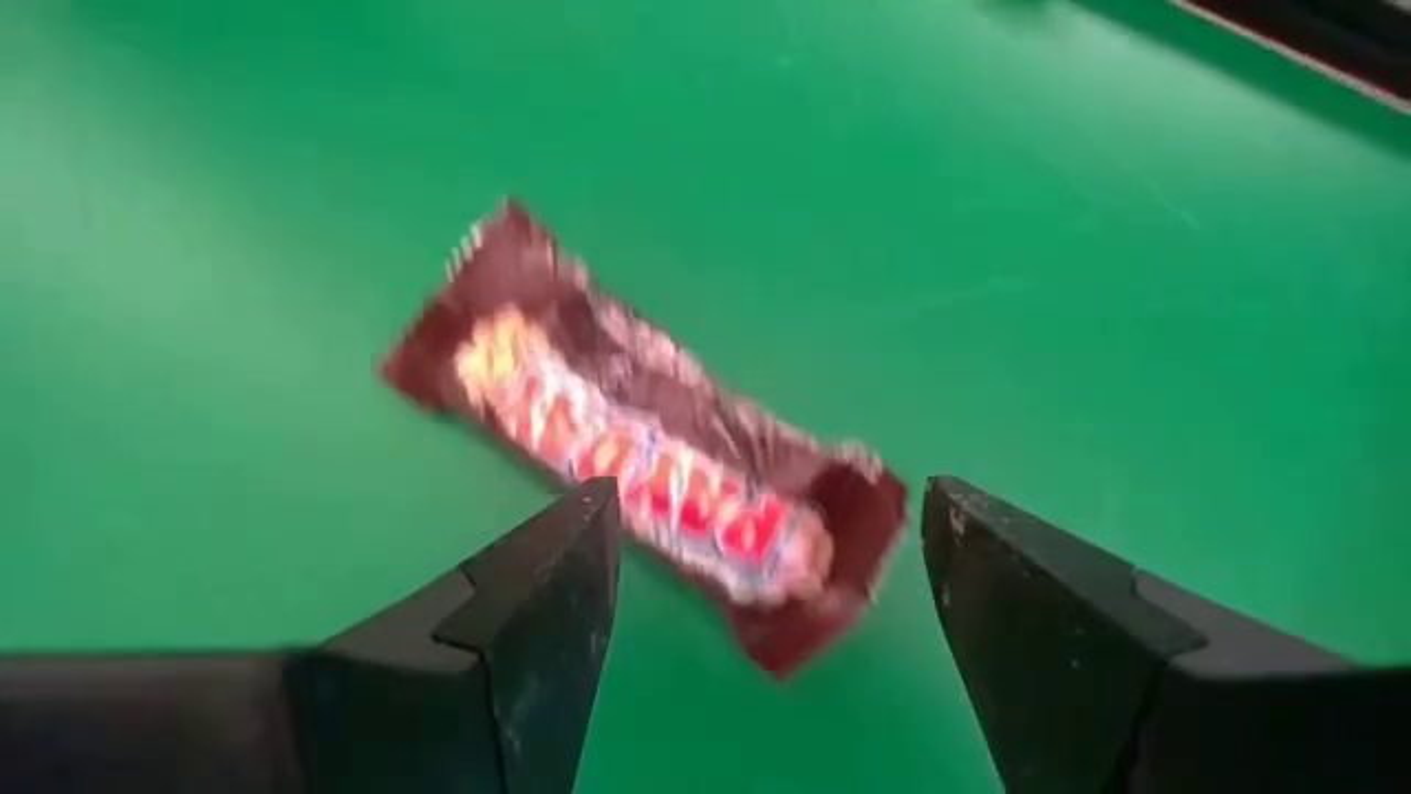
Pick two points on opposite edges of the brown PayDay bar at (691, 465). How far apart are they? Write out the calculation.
True span ≈ 9.5 cm
Edges: (450, 281), (869, 601)
Span in the image = √((869 - 450)² + (601 - 281)²) = 527 px
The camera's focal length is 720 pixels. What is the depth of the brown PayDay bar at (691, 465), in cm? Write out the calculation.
Distance from the camera = focal length × true span / span in the image = 720 × 9.5 / 527 = 13.0 cm
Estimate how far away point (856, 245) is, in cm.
16.7
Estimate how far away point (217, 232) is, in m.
0.159
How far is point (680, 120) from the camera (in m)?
0.176
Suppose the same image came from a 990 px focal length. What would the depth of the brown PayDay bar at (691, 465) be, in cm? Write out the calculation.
Distance from the camera = focal length × true span / span in the image = 990 × 9.5 / 527 = 17.8 cm
